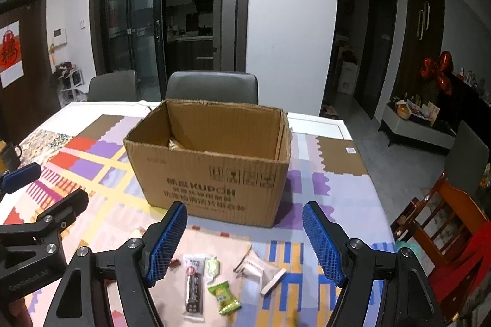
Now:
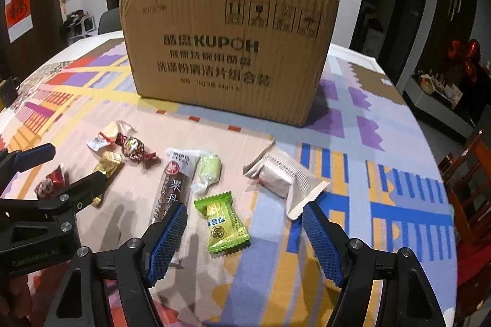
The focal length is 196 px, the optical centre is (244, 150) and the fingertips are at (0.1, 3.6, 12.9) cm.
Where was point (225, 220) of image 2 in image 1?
[226, 297]
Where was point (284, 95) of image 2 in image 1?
[255, 215]
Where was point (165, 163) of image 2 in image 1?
[184, 266]
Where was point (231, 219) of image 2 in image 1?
[229, 296]
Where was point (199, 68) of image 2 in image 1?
[195, 199]
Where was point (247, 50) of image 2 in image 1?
[228, 194]
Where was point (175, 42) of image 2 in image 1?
[176, 184]
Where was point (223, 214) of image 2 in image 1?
[224, 294]
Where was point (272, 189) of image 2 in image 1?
[250, 278]
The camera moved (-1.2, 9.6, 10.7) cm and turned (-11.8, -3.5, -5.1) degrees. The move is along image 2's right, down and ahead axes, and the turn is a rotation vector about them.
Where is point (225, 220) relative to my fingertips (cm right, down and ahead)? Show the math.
Match in image 1: (226, 297)
Lens distortion: too large to triangulate
Depth by eye: about 13.5 cm
Right of the camera: about -1.4 cm
Down from the camera: about 5.1 cm
Offset = (right, down, depth) - fingertips = (-1.4, 5.1, 13.5) - (0.1, 3.6, 12.9) = (-1.5, 1.5, 0.6) cm
Between the fingers? maybe
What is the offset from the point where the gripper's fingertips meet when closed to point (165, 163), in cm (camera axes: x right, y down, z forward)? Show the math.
Match in image 1: (184, 266)
Lens distortion: too large to triangulate
Depth by eye: about 18.0 cm
Right of the camera: about -7.8 cm
Down from the camera: about 1.3 cm
Offset = (right, down, depth) - fingertips = (-7.8, 1.3, 18.0) - (0.1, 3.6, 12.9) = (-7.9, -2.3, 5.1) cm
Between the fingers? no
